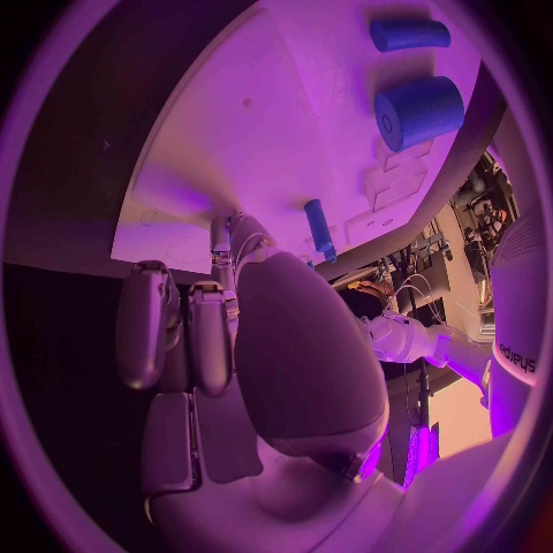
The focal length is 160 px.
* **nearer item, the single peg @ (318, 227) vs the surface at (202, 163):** the surface at (202, 163)
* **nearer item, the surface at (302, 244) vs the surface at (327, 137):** the surface at (327, 137)
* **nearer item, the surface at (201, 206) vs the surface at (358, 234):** the surface at (201, 206)
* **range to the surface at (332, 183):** 0.137 m
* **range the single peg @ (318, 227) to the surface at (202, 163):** 0.099 m
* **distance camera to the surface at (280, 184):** 0.125 m
